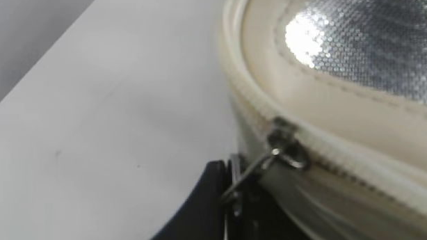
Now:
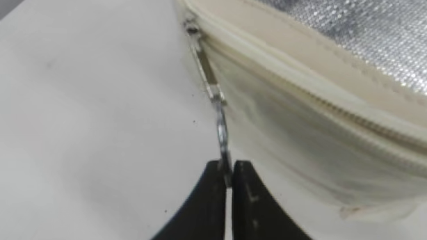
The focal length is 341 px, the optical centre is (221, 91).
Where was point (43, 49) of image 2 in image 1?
[49, 135]
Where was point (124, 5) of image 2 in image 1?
[136, 71]
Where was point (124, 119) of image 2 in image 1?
[155, 215]
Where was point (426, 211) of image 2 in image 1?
out of view
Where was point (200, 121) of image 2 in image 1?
hidden
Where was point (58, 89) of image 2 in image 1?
[70, 184]
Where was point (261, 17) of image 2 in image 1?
[398, 120]
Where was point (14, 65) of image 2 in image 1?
[18, 160]
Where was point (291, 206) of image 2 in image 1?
out of view
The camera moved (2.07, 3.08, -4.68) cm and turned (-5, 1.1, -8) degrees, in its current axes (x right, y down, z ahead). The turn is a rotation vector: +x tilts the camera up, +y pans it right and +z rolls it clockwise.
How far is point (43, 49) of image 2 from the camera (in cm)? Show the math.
In image 1: (49, 135)
Lens distortion: small
With the camera's turn undone = (49, 135) rotated by (5, -1.1, 8) degrees = (39, 81)
Disparity in y = 81 - 49 = 32 px
Pixels from centre = 81 - 91 = -10 px
Depth = (focal length * move down - pixels from centre * move ahead) / disparity = (341 * 3.08 - (-10) * (-4.68)) / 32 = (1050.28 - 46.8) / 32 = 1003.48 / 32 = 31.4 cm
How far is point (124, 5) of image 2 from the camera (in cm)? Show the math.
In image 1: (136, 71)
Lens distortion: small
With the camera's turn undone = (136, 71) rotated by (5, -1.1, 8) degrees = (134, 28)
Disparity in y = 28 - 5 = 23 px
Pixels from centre = 28 - 91 = -63 px
Depth = (focal length * move down - pixels from centre * move ahead) / disparity = (341 * 3.08 - (-63) * (-4.68)) / 23 = (1050.28 - 294.84) / 23 = 755.44 / 23 = 32.8 cm
